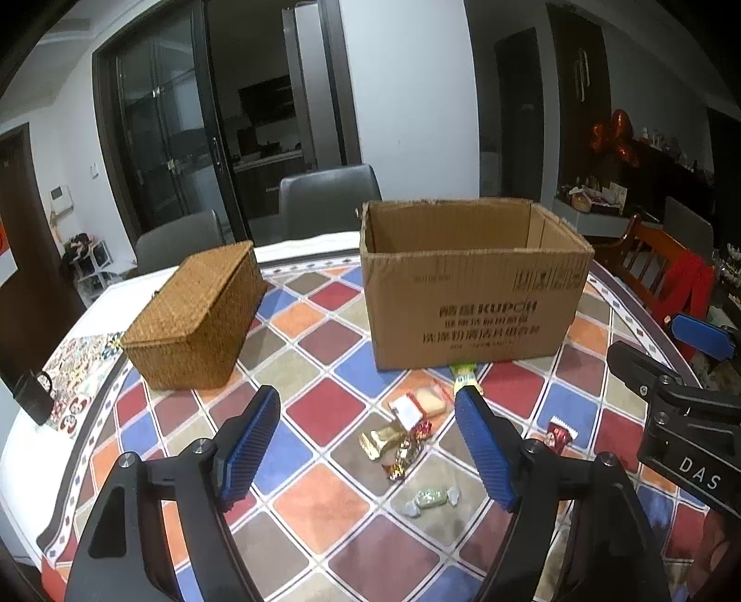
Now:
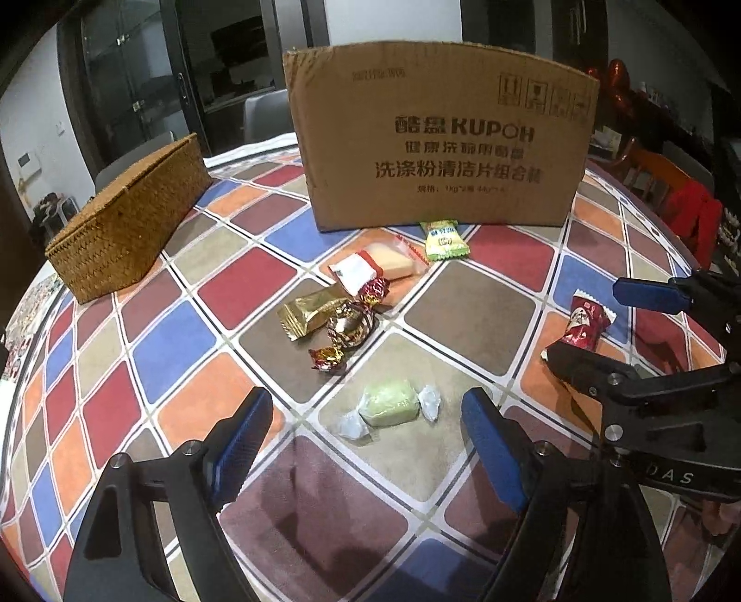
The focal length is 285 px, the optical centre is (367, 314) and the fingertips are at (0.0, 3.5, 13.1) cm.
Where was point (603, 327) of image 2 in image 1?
[566, 443]
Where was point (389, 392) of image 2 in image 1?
[431, 490]
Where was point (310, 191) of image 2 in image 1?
[375, 347]
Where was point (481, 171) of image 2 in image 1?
[496, 333]
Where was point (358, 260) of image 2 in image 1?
[410, 403]
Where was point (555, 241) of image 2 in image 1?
[547, 371]
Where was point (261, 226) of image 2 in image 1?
[328, 355]
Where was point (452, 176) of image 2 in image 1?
[475, 338]
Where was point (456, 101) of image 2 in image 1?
[483, 292]
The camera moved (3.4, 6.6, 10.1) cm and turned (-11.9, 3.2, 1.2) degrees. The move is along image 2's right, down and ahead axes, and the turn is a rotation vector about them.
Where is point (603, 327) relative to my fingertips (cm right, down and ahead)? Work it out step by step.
Same point in image 1: (566, 443)
Lens distortion: too large to triangulate
Depth ≈ 13.2 cm
Right of the camera ≈ 14.7 cm
Down from the camera ≈ 0.8 cm
Offset = (right, down, depth) - fingertips = (14.7, 0.8, 13.2) - (0.0, 3.5, 13.1) = (14.7, -2.7, 0.1) cm
Between the fingers? no
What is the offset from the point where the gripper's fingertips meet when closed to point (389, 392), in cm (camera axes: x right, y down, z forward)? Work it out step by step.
Same point in image 1: (431, 490)
Lens distortion: too large to triangulate
Depth ≈ 12.6 cm
Right of the camera = (x - centre x) × depth / focal length = (389 - 367) × 12.6 / 285 = 1.0 cm
Down from the camera = (y - centre y) × depth / focal length = (392 - 314) × 12.6 / 285 = 3.4 cm
Offset = (right, down, depth) - fingertips = (1.0, 3.4, 12.6) - (0.0, 3.5, 13.1) = (1.0, -0.1, -0.5) cm
Between the fingers? yes
